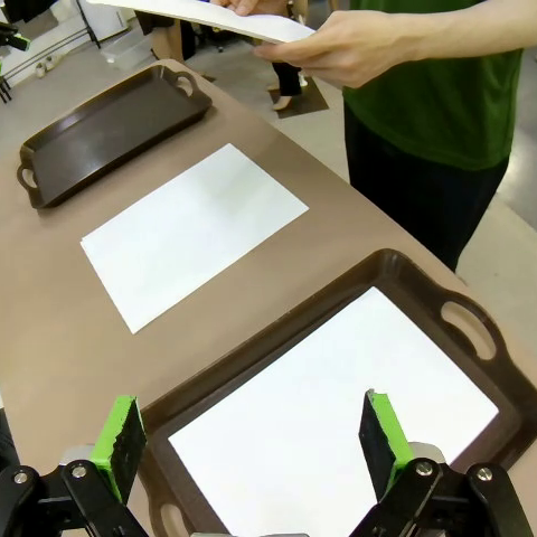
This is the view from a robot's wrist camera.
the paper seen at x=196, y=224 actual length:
29.8 centimeters.
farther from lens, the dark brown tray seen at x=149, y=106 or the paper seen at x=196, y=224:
The dark brown tray.
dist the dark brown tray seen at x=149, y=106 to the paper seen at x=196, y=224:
37.7 centimeters.
